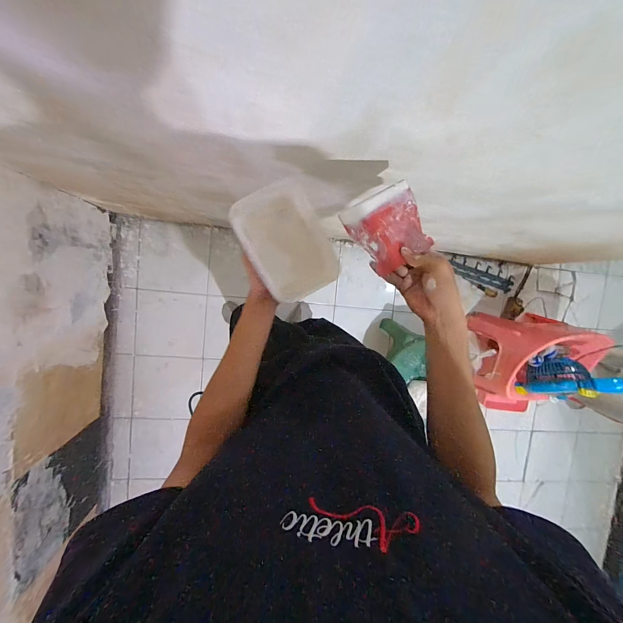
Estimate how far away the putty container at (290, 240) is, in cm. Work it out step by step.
Edges: (258, 189), (311, 294)
Real span ≈ 18.8 cm
Apparent span = sqrt((311 - 258)^2 + (294 - 189)^2) = 118 px
Focal length ≈ 300 px
Depth = focal length * real span / apparent span = 300 * 18.8 / 118 = 47.8 cm
